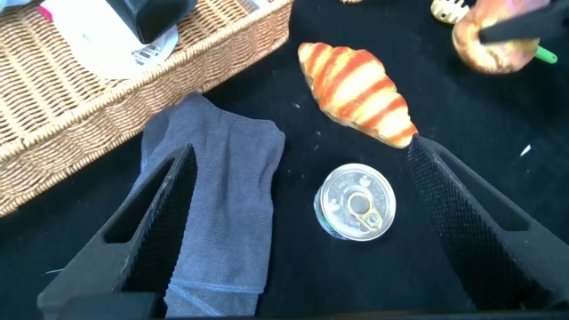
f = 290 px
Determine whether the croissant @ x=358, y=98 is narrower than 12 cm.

yes

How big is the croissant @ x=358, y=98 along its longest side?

My estimate is 12.2 cm.

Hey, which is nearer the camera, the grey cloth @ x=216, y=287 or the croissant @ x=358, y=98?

The grey cloth is in front.

